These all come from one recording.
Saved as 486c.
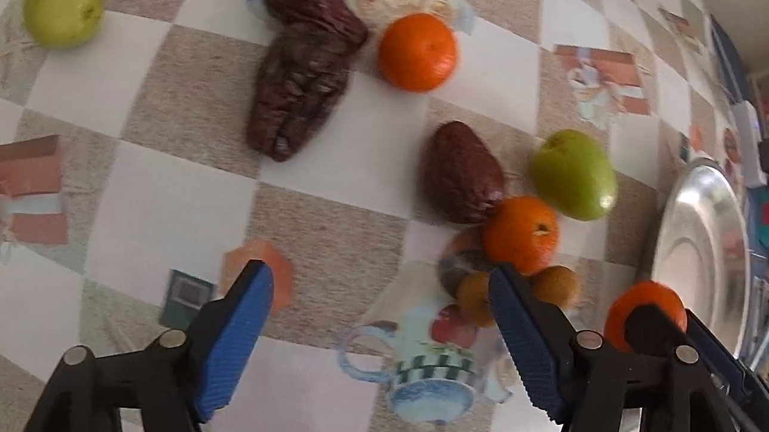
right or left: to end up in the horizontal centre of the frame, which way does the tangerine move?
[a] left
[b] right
a
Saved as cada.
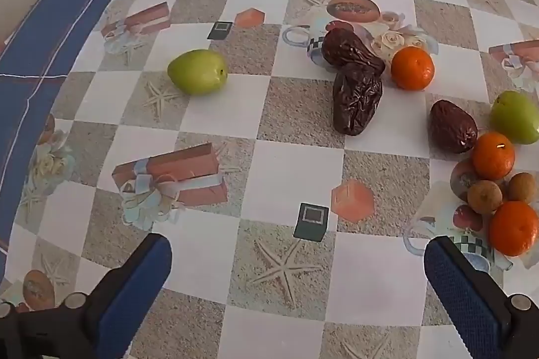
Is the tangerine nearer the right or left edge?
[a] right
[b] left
a
